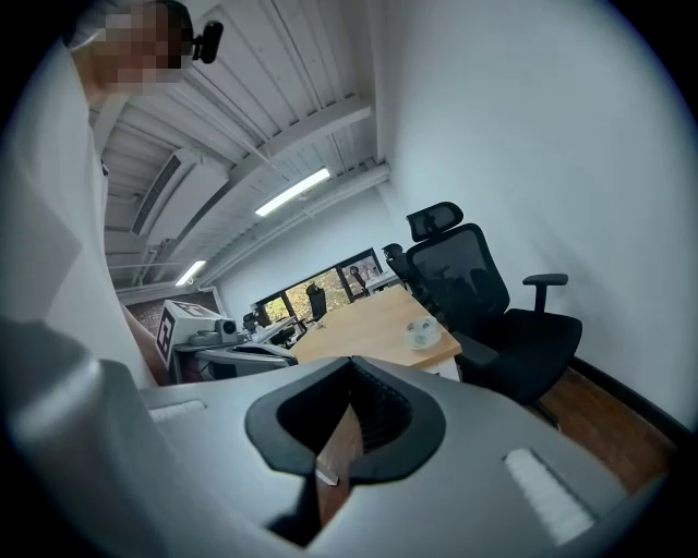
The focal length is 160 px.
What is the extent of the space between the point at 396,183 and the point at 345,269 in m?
1.925

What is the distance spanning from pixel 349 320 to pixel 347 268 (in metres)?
2.447

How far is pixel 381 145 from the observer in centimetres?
205.2

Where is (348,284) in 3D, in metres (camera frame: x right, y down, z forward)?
(-0.063, 0.181, 3.557)

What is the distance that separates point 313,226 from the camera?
3274 millimetres

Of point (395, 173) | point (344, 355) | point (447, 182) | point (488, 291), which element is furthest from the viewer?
point (395, 173)

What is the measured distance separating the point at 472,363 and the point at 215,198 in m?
2.903

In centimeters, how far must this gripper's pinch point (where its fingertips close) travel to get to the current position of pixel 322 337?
89.5

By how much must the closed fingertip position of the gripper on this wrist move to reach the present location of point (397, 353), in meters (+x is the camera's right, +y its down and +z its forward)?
(0.145, 0.178, 0.353)

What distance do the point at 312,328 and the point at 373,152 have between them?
295.9cm

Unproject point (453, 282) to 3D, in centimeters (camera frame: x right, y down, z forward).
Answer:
(52.2, 3.2, 77.0)

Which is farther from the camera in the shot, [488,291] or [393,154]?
[393,154]

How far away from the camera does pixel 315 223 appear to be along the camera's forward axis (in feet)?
10.705

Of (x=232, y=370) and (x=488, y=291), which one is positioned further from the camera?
(x=488, y=291)

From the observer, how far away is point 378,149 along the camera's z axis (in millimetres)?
2146

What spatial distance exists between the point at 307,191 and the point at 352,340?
320.2 cm

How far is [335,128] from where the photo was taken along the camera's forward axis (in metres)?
1.569

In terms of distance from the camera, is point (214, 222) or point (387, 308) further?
point (214, 222)

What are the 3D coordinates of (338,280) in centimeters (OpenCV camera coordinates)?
(-27.8, 8.8, 358.6)

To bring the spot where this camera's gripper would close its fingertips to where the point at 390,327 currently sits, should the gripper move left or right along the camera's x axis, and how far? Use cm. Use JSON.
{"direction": "right", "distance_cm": 17.3}

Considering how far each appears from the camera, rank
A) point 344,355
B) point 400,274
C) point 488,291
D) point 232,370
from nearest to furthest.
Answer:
point 232,370, point 344,355, point 488,291, point 400,274

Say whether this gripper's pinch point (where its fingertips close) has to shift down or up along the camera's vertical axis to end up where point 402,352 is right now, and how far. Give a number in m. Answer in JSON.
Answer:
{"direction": "down", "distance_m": 0.173}

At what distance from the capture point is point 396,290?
4.161 ft

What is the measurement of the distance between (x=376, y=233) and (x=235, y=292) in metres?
3.738

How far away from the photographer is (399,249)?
70.54 inches

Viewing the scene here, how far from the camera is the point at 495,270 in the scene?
0.748 metres

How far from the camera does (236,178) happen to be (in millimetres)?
1684
